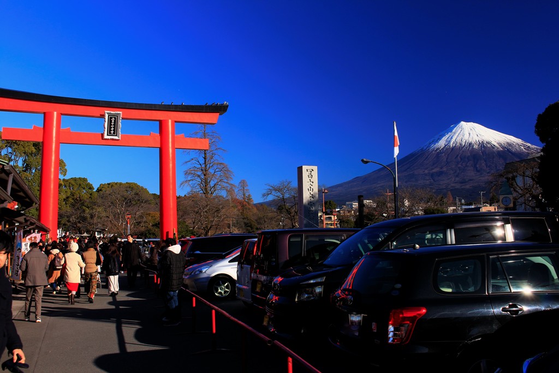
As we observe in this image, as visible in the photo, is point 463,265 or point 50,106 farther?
point 50,106

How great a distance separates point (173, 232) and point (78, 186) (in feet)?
158

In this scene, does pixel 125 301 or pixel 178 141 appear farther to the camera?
pixel 178 141

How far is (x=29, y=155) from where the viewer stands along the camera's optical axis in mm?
45469

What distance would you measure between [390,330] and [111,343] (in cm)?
582

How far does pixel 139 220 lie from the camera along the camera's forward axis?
5647 cm

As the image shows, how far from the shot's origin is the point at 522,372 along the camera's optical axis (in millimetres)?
3057

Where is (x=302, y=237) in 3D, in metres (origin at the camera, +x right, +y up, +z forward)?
(0.45, -1.00, 8.88)

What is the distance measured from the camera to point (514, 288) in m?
4.21

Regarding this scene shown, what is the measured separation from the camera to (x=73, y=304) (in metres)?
13.5

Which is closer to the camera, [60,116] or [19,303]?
[19,303]

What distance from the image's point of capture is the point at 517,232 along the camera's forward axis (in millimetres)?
6840

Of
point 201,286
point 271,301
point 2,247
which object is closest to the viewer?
point 2,247

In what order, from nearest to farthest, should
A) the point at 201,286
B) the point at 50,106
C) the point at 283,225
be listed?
the point at 201,286 → the point at 50,106 → the point at 283,225

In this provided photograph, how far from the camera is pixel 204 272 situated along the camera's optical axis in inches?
512

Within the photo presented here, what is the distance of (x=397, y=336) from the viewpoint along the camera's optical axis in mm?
3928

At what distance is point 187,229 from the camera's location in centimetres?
4822

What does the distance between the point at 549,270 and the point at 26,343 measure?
8.21m

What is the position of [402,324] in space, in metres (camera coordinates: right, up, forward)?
(1.06, -1.19, 3.94)

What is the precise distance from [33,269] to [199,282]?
4301mm

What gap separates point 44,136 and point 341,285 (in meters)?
27.1

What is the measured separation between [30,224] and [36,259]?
9893 mm

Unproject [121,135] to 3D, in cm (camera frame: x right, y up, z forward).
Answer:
(-978, 314, 2825)
